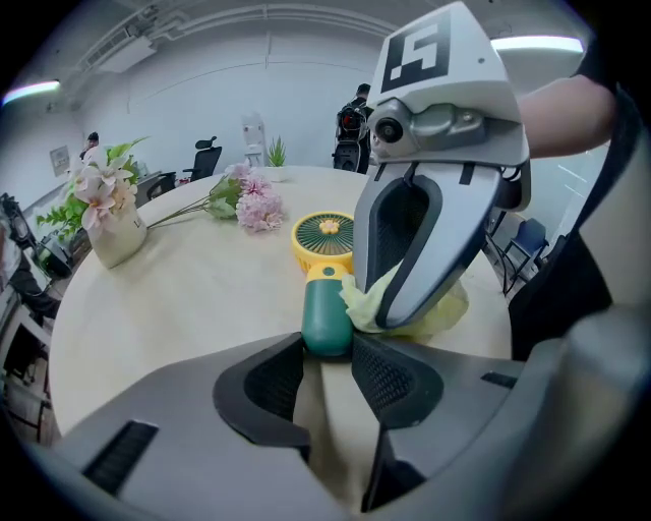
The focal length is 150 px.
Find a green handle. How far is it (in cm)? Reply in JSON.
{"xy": [327, 332], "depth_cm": 8.1}
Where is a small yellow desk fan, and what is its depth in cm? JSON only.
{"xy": [321, 237], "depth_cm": 13.2}
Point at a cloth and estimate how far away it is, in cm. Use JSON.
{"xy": [362, 304], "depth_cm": 10.2}
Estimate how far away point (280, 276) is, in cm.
15.9
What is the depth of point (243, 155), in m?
2.050
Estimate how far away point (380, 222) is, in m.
0.117
